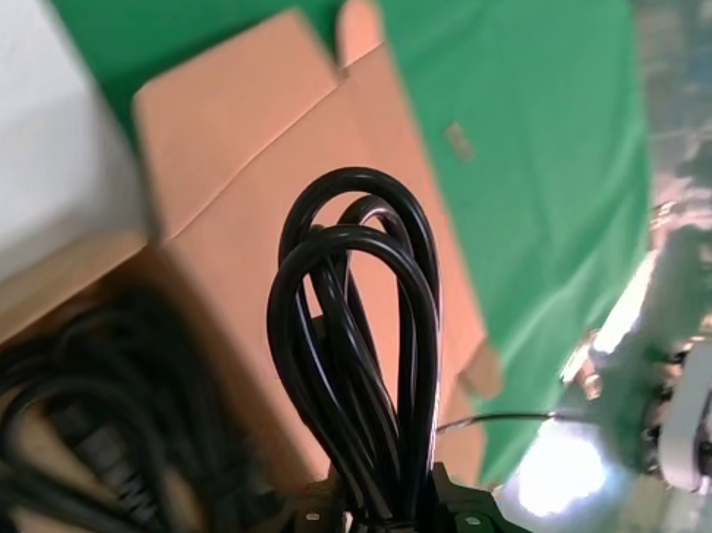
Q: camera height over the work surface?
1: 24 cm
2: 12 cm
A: 1
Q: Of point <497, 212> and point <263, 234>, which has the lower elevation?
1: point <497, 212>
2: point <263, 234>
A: 1
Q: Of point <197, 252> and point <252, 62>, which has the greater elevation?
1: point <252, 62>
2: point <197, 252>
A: 2
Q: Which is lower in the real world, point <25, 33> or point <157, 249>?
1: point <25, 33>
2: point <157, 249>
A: 1
